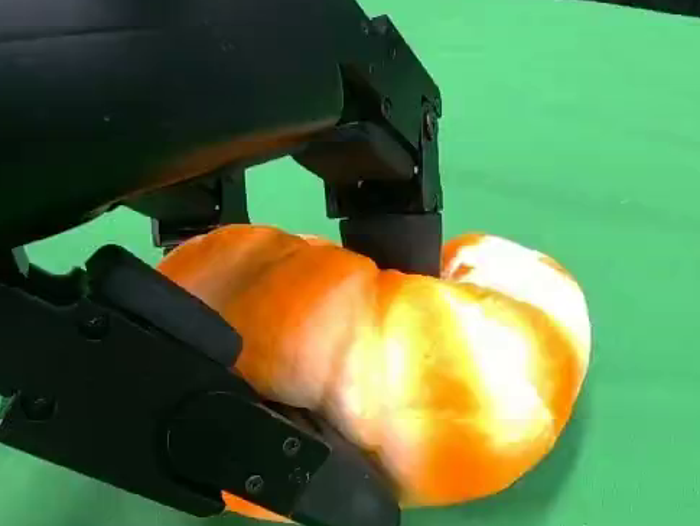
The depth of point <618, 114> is 297 millimetres.
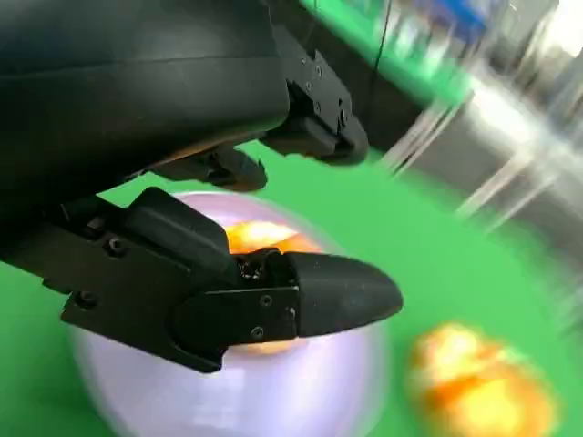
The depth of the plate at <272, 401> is 222 millimetres.
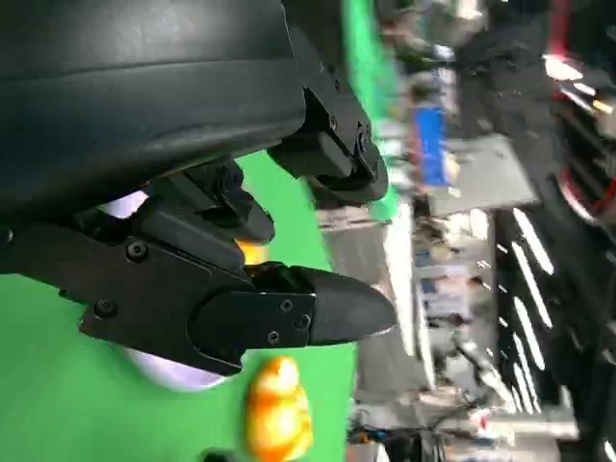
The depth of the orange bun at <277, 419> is 363 millimetres.
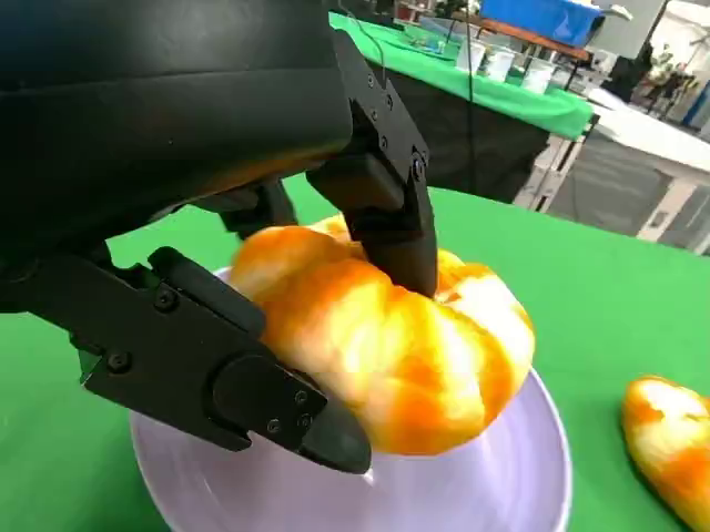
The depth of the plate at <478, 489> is 192 millimetres.
